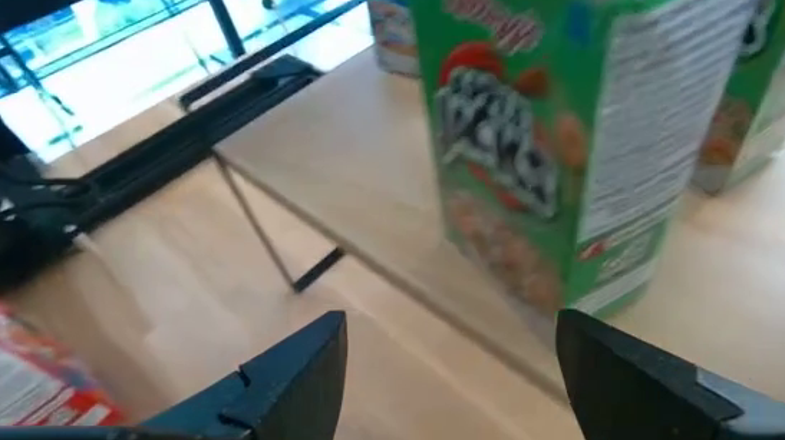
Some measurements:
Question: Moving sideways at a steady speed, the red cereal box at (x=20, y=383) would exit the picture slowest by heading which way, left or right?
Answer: Right.

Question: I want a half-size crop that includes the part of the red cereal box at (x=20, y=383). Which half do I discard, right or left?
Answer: Right.

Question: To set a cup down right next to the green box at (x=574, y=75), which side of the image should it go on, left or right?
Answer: Right.

